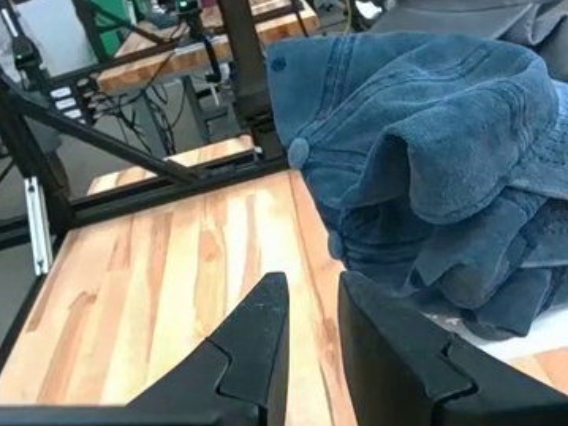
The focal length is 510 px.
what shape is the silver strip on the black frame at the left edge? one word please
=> rectangular
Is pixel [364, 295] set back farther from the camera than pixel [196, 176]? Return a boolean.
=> False
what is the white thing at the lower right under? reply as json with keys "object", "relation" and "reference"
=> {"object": "white thing", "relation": "under", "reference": "crumpled blue fabric"}
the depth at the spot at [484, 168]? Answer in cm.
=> Roughly 20.4 cm.
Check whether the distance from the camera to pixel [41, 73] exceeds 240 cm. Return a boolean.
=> False
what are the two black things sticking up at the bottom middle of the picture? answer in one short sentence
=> they're the two fingers of a gripper.
